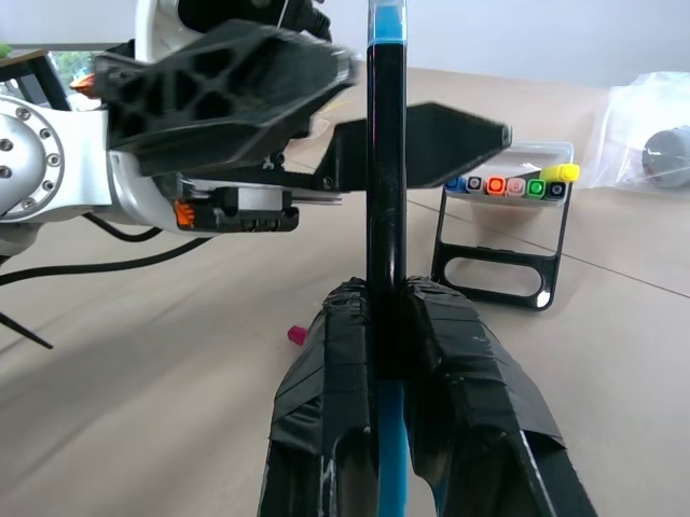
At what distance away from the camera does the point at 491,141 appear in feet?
0.404

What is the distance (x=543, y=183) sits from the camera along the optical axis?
23.5cm

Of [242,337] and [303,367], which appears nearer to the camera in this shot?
[303,367]

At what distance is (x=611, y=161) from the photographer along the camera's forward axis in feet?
1.129

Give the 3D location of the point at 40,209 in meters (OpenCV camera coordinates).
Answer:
(-0.118, -0.018, 0.165)

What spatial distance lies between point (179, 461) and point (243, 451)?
0.033 meters

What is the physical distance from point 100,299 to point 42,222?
0.520 ft

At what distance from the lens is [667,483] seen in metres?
0.175

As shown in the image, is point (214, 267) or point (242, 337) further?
point (214, 267)

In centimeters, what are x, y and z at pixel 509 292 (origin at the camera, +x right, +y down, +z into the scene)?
(10.7, 2.3, 26.6)

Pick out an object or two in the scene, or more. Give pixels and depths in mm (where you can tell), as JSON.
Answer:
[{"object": "holder", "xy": [507, 243]}, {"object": "dark pen", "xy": [384, 161], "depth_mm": 93}]

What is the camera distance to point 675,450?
18.4 cm

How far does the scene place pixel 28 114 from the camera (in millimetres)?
159

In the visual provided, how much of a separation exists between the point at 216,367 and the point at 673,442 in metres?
0.235

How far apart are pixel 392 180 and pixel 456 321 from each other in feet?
0.118

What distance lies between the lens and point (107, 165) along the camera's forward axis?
0.547 ft

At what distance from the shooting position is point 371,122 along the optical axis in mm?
93

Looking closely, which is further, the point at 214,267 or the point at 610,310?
the point at 214,267
